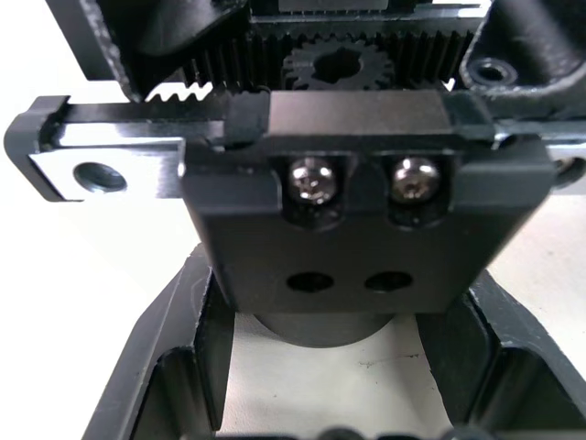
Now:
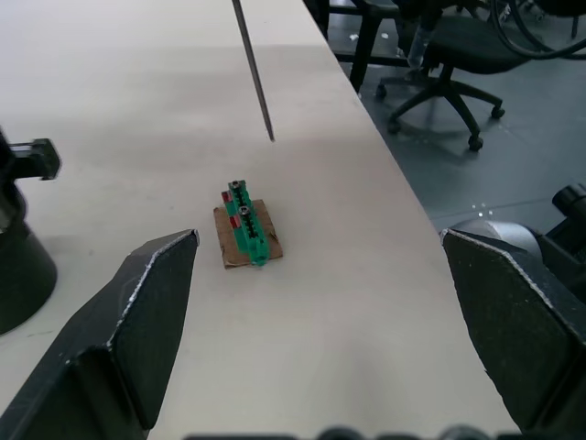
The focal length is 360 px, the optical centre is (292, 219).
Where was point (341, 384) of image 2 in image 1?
out of view
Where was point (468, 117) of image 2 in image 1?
out of view
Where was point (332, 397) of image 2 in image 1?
out of view
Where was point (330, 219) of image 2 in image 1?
out of view
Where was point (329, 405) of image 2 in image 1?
out of view
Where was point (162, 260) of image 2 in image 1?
on the gripper
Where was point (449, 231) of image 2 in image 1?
on the gripper
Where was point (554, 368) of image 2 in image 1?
on the gripper
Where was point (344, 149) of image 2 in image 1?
out of view
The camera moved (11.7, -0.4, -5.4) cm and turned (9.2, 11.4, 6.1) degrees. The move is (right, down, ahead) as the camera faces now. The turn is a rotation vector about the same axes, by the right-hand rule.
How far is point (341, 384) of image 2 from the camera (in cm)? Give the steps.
Same point in image 1: out of view, so can't triangulate
Depth by eye ≈ 13.2 cm
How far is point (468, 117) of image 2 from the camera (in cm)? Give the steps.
Same point in image 1: out of view, so can't triangulate
Depth by eye ≈ 136.4 cm
